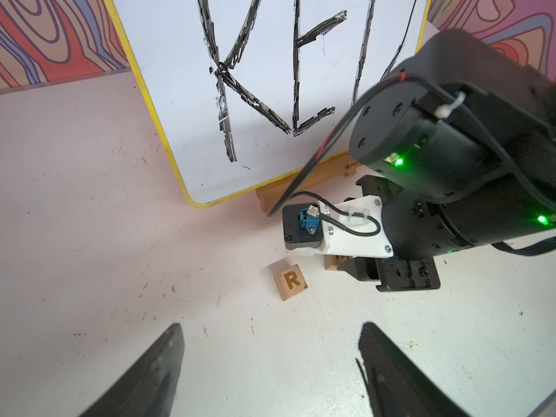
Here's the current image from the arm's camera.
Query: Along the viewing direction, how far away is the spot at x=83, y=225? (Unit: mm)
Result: Roughly 313 millimeters
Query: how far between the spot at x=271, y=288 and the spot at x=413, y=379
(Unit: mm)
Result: Roughly 254 millimeters
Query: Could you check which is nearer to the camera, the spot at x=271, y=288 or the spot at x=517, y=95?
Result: The spot at x=517, y=95
